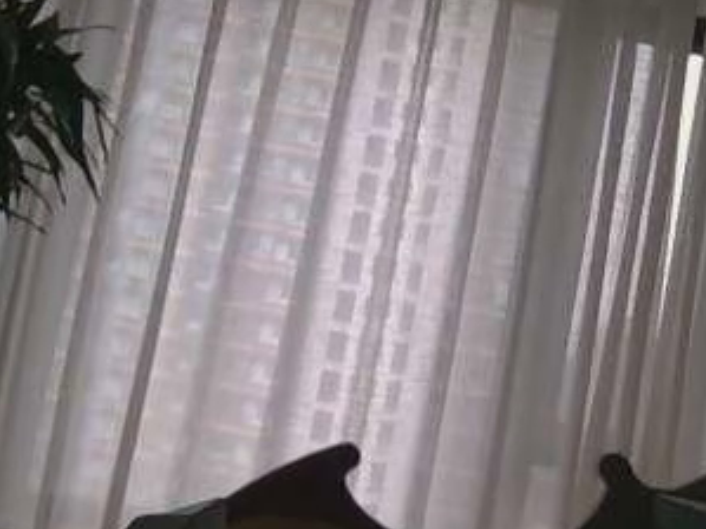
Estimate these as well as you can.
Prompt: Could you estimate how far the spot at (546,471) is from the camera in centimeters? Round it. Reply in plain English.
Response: The spot at (546,471) has a depth from the camera of 242 cm.

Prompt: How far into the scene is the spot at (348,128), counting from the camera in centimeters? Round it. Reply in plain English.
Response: From the lens, the spot at (348,128) is about 251 cm away.

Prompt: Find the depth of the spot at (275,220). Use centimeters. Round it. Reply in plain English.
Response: The range from the camera to the spot at (275,220) is 247 cm.

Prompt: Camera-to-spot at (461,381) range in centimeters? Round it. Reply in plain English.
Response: The photo places the spot at (461,381) at a depth of 244 cm.

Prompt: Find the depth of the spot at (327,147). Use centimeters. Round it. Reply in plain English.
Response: Looking through the camera, the spot at (327,147) is about 250 cm away.

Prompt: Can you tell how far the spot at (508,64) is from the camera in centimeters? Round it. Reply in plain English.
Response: The depth at the spot at (508,64) is 255 cm.

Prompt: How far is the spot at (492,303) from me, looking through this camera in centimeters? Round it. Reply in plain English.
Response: Seen from the camera, the spot at (492,303) lies at a depth of 247 cm.

